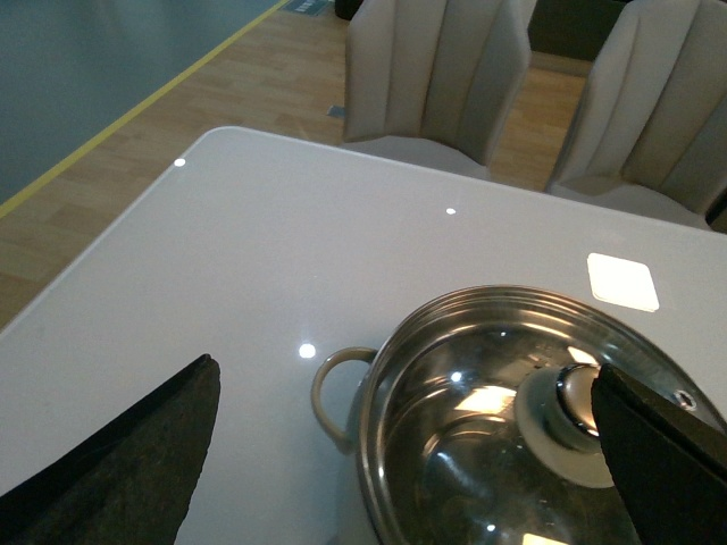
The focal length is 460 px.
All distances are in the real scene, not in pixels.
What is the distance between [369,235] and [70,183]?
1793 mm

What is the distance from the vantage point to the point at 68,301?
19.66 inches

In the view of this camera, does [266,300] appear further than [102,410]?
Yes

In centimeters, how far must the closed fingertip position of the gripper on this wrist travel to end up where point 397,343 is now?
21.7

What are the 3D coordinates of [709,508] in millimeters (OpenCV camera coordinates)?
(55, 36, 71)

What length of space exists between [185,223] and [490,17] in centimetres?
99.8

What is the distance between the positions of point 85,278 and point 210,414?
1.699 feet

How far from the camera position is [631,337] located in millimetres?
328

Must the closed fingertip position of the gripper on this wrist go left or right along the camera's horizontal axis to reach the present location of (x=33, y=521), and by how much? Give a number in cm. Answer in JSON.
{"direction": "left", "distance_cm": 5.0}

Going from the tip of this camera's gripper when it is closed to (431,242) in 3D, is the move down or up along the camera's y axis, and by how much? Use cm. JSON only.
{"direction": "up", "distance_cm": 7.2}

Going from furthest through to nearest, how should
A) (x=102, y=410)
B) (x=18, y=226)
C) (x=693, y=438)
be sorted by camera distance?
(x=18, y=226) > (x=102, y=410) > (x=693, y=438)

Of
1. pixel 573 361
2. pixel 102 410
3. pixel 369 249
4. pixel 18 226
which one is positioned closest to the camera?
pixel 573 361

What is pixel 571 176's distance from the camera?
4.261 feet

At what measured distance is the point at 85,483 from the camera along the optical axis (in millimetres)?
63

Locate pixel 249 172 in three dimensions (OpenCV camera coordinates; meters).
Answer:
(-0.176, -0.168, 0.709)

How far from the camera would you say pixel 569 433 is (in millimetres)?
230

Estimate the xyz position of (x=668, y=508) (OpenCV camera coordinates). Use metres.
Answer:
(0.054, 0.040, 0.079)

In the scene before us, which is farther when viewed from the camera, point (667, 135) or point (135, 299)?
point (667, 135)

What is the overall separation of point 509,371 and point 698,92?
1185mm

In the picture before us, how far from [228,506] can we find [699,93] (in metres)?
1.39

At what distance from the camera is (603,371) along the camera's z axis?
0.325 ft

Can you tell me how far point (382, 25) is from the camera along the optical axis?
120.6cm

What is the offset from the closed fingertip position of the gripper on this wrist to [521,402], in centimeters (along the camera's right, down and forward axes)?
(8.1, 4.8, 15.2)

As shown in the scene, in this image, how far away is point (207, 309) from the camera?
50.9cm

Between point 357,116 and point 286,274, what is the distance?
92.4cm

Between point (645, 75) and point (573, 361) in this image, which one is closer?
point (573, 361)

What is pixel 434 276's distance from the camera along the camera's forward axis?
0.58 metres
